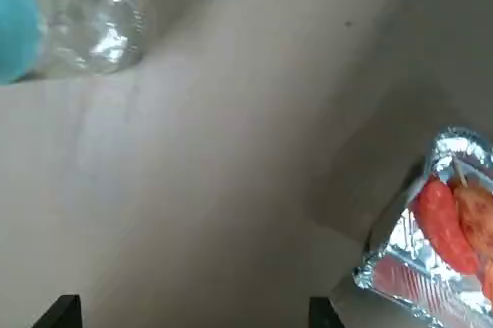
Prompt: The aluminum foil pan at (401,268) sits on which side of the fingers, left or right?
Response: right

Prompt: would 52 cm of forward travel leave the gripper short of the aluminum foil pan
Response: No

